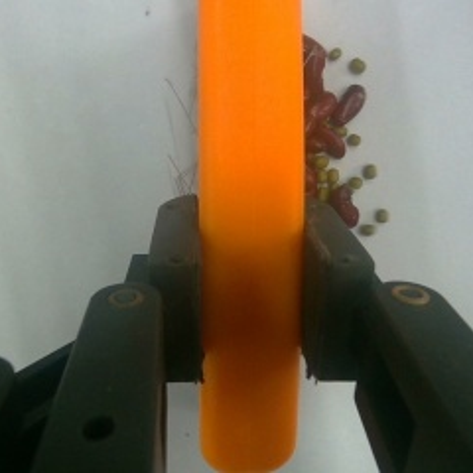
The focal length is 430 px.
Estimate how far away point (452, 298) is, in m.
0.151
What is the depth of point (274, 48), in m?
0.078
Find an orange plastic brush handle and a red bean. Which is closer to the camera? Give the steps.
Orange plastic brush handle: pixel (249, 28), depth ≈ 7.7 cm
Red bean: pixel (351, 103), depth ≈ 14.7 cm
Depths: 7.7 < 14.7
Answer: orange plastic brush handle
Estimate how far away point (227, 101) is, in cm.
7.7
